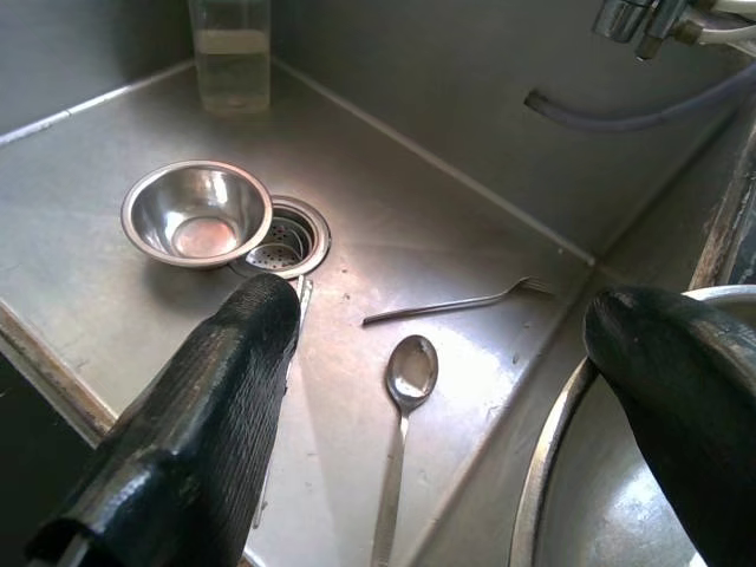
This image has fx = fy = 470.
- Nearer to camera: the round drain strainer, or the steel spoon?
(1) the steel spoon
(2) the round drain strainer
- (1) the steel spoon
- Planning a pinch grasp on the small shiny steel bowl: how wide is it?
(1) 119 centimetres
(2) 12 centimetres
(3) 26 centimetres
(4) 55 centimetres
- (2) 12 centimetres
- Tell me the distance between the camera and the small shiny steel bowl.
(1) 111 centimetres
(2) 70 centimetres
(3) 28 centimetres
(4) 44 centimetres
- (4) 44 centimetres
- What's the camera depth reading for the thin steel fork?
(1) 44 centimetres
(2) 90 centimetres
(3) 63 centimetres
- (1) 44 centimetres
